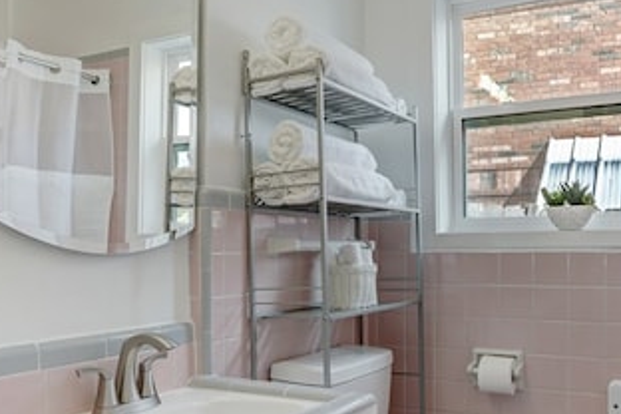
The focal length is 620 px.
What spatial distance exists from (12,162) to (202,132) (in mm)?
519

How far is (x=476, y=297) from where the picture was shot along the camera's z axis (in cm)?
204

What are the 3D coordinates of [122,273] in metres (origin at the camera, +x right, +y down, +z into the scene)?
(-0.41, 0.15, 1.43)

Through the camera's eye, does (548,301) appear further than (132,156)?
Yes

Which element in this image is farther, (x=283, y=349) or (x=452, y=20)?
(x=452, y=20)

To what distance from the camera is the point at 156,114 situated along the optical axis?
1548mm

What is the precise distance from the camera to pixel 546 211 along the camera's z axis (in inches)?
79.2

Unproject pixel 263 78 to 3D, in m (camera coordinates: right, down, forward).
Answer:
(-0.12, -0.34, 1.75)

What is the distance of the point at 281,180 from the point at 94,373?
69 centimetres

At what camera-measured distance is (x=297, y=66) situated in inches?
66.4

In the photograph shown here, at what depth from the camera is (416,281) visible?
2.14 m

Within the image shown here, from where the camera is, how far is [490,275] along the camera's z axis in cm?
202

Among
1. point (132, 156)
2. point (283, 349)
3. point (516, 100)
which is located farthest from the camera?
point (516, 100)

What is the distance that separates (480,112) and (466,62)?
0.21 meters

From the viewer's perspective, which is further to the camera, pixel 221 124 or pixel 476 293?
pixel 476 293

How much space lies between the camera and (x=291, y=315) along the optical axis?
1.74 meters

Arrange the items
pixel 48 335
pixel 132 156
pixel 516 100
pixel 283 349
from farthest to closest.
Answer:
pixel 516 100
pixel 283 349
pixel 132 156
pixel 48 335

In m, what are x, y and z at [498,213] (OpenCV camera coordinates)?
(0.68, 0.03, 2.18)

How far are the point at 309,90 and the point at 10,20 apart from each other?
779 mm

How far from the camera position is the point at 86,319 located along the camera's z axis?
1335 mm

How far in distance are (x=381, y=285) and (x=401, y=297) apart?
0.29ft

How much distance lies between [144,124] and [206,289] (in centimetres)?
43

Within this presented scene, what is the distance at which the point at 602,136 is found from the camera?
6.71 ft
